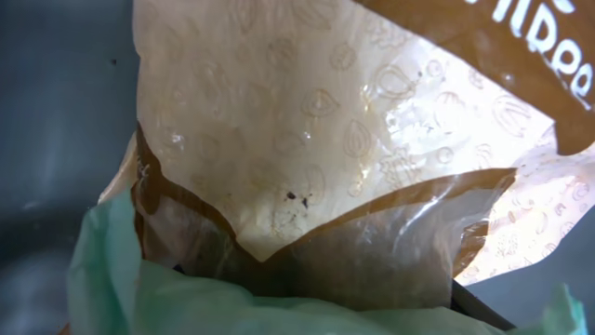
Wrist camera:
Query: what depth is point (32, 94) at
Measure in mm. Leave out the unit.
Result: 80
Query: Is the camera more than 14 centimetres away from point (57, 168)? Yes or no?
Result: No
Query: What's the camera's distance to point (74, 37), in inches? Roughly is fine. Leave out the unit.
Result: 3
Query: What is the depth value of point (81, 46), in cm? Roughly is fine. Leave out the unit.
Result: 8
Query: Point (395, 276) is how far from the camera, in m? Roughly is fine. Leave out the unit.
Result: 0.07
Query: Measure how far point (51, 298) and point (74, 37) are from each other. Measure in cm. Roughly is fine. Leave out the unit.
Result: 8
